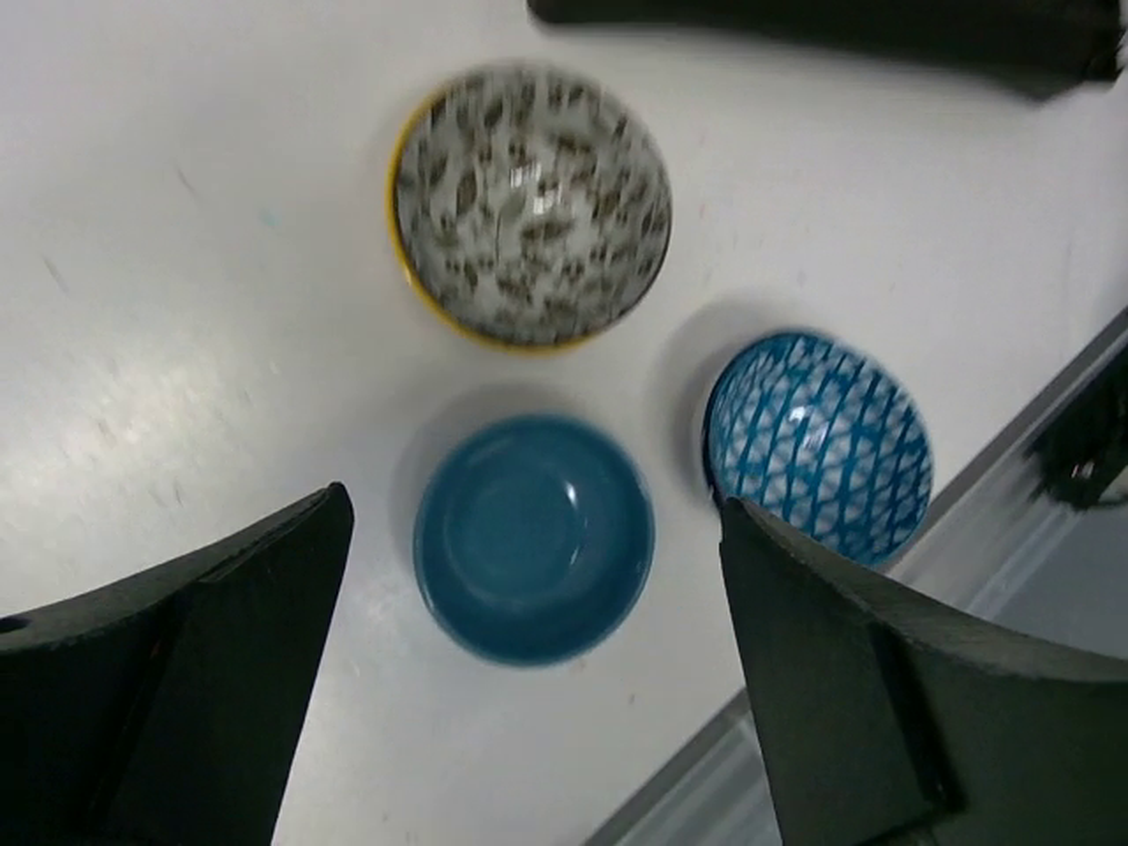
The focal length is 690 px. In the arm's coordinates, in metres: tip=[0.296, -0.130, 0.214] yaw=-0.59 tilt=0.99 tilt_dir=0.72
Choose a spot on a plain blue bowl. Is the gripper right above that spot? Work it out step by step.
Plain blue bowl: at (534, 524)
Spot straight below the gripper: (403, 484)
Gap right in the picture ≈ 0.066 m
Gap up in the picture ≈ -0.020 m
Picture right, in the arm's axes = (cos(yaw), sin(yaw)) = (cos(-0.59), sin(-0.59)) = (0.831, -0.556)
Picture up, in the arm's axes = (-sin(yaw), cos(yaw)) = (0.556, 0.831)
Move = gap right × picture right + gap up × picture up = 0.066 × (0.831, -0.556) + (-0.020) × (0.556, 0.831) = (0.044, -0.053) m
Goal = tip + move = (0.296, -0.130) + (0.044, -0.053) = (0.340, -0.183) m
Distance to move = √(0.044² + (-0.053)²) = 0.069 m
Lined up (within 0.02 m)? 0.069 ≥ 0.02, so no
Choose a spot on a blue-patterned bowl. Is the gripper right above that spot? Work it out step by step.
Blue-patterned bowl: at (816, 436)
Spot straight below the gripper: (403, 484)
Gap right in the picture ≈ 0.218 m
Gap up in the picture ≈ 0.030 m
Picture right, in the arm's axes = (cos(yaw), sin(yaw)) = (cos(-0.59), sin(-0.59)) = (0.831, -0.556)
Picture up, in the arm's axes = (-sin(yaw), cos(yaw)) = (0.556, 0.831)
Move = gap right × picture right + gap up × picture up = 0.218 × (0.831, -0.556) + 0.030 × (0.556, 0.831) = (0.198, -0.096) m
Goal = tip + move = (0.296, -0.130) + (0.198, -0.096) = (0.494, -0.226) m
Distance to move = √(0.198² + (-0.096)²) = 0.220 m
Lined up (within 0.02 m)? 0.220 ≥ 0.02, so no
